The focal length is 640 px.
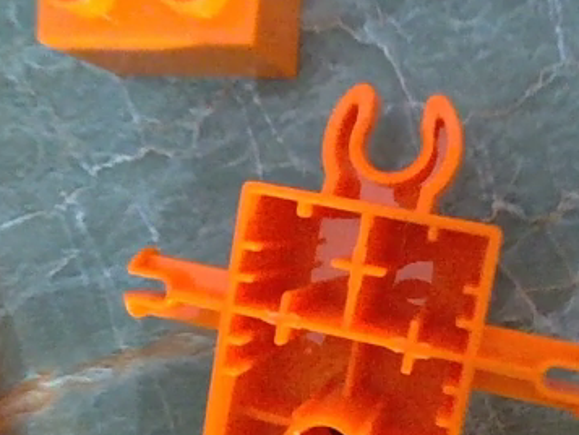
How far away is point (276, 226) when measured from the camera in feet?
0.278

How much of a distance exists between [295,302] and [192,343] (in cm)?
3.4

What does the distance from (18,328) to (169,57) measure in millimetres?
57

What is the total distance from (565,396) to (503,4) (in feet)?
0.185

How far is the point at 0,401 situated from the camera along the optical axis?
0.387 ft

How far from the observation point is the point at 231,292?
0.263ft

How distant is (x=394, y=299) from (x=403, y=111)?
2.9cm

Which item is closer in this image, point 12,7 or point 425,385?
point 425,385

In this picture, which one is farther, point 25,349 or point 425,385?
point 25,349

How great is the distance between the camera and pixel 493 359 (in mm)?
69

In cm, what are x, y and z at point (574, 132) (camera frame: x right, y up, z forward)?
(4.1, 1.2, 8.8)

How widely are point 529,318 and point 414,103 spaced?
0.120 ft

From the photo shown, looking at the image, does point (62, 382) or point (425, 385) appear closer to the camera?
point (425, 385)

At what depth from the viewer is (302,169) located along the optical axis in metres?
0.101

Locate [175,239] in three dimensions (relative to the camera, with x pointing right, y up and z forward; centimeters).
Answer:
(-1.8, -0.4, 10.8)

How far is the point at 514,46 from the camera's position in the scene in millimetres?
91

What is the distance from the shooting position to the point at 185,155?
107 millimetres

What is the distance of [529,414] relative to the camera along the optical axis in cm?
8.9

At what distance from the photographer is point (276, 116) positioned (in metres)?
0.102

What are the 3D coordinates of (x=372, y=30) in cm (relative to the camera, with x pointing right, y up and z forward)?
(1.3, 2.8, 9.8)
